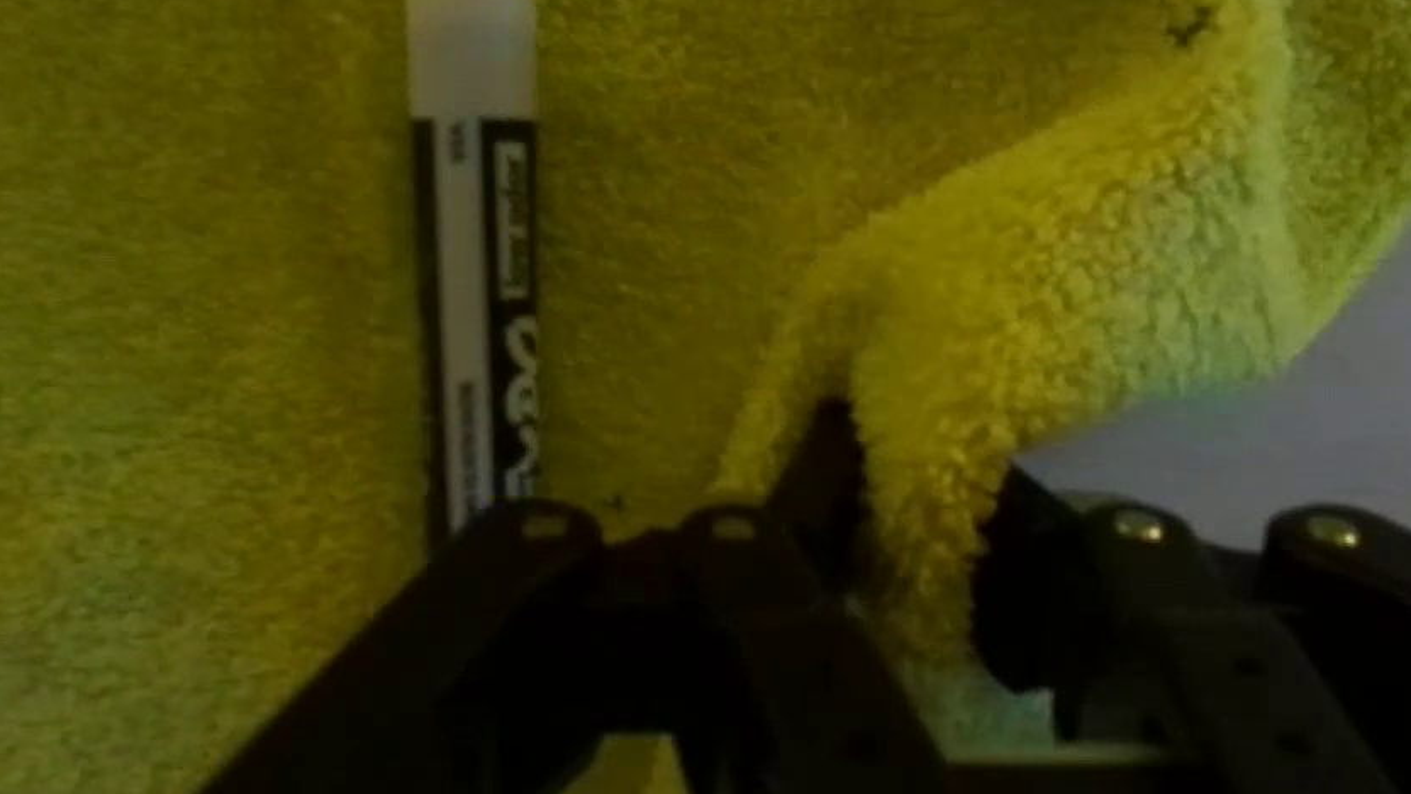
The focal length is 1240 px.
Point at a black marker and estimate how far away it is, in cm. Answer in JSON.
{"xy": [474, 260], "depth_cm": 17.6}
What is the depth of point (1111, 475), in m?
0.187
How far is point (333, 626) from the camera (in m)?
0.200
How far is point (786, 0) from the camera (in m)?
0.184
